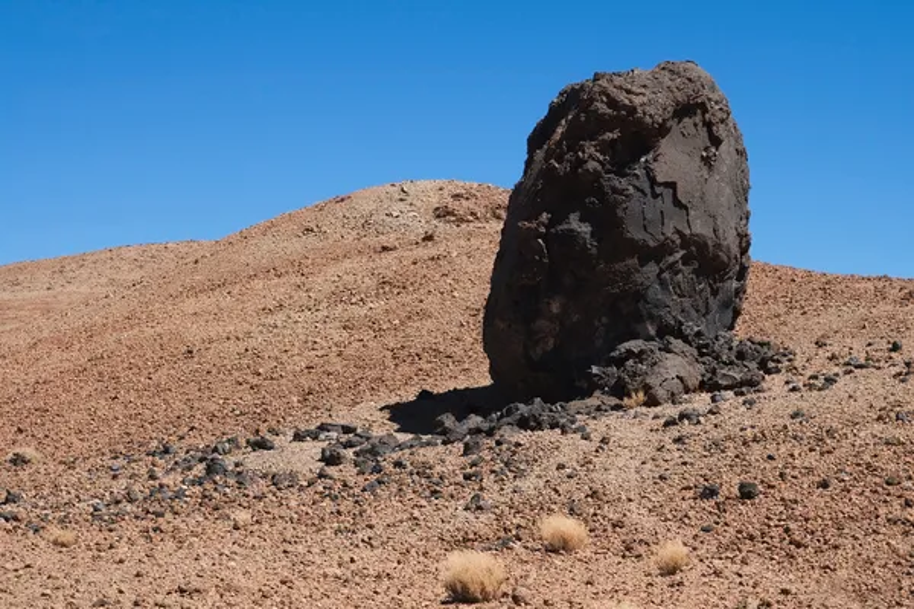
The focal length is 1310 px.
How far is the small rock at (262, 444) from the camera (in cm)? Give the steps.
Opposite edges: (246, 443), (274, 443)
Actual size ~ 33.4 cm
Size in the image = 274 - 246 = 28 px
Distance from the camera = focal length * actual size / size in the image = 1310 * 33.4 / 28 = 1562.6 cm
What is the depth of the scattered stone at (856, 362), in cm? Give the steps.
Opposite edges: (845, 360), (872, 367)
Actual size ~ 32.4 cm
Size in the image = sqrt((872 - 845)**2 + (367 - 360)**2) = 28 px
Distance from the camera = focal length * actual size / size in the image = 1310 * 32.4 / 28 = 1515.9 cm
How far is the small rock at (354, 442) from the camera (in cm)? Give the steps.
Opposite edges: (340, 443), (367, 440)
Actual size ~ 30.9 cm
Size in the image = sqrt((367 - 340)**2 + (443 - 440)**2) = 27 px
Distance from the camera = focal length * actual size / size in the image = 1310 * 30.9 / 27 = 1499.2 cm
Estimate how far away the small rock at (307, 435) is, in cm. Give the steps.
Opposite edges: (292, 436), (320, 434)
Actual size ~ 33.3 cm
Size in the image = sqrt((320 - 292)**2 + (436 - 434)**2) = 28 px
Distance from the camera = focal length * actual size / size in the image = 1310 * 33.3 / 28 = 1558.0 cm
